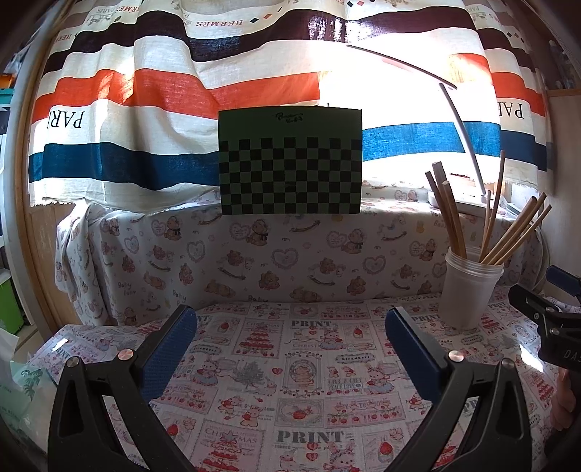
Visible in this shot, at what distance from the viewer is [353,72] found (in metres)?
0.334

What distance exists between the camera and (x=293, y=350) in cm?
23.6

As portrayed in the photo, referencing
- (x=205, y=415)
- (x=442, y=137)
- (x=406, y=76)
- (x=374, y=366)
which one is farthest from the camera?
(x=442, y=137)

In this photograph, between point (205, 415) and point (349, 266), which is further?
point (349, 266)

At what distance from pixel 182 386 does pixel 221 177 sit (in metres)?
0.242

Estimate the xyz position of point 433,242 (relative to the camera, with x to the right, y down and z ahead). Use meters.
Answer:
(0.231, -0.001, 0.303)

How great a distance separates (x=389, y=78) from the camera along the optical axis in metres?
0.315

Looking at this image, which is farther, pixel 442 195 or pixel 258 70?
pixel 258 70

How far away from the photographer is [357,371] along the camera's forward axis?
199mm

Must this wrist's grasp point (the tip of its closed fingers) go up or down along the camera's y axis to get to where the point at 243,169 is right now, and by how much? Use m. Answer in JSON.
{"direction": "up", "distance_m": 0.123}

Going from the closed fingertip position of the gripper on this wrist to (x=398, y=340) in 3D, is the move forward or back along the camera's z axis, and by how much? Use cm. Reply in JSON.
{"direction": "back", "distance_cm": 4.8}

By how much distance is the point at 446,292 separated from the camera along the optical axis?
0.258 meters

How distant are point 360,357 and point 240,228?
22.4 cm

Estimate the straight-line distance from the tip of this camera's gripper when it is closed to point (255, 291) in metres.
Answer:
0.207

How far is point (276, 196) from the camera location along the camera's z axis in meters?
0.263

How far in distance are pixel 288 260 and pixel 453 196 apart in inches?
9.19

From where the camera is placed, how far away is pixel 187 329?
0.280ft

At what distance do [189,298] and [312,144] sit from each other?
0.943ft

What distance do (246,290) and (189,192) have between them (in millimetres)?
184

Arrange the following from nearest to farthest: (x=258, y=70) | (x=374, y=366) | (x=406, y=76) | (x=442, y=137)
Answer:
(x=374, y=366), (x=258, y=70), (x=406, y=76), (x=442, y=137)

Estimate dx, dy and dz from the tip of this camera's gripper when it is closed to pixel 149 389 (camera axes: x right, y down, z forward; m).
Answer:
(-0.046, 0.013, -0.080)

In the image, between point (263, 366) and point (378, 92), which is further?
point (378, 92)

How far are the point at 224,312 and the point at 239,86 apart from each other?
1.132 ft

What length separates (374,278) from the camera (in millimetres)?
322

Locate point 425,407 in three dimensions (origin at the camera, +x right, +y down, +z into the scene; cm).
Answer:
(12.8, 15.5, 13.7)

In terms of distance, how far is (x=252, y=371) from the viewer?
202 mm

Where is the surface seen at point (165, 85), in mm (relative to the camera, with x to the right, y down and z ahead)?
(-187, -236, 234)
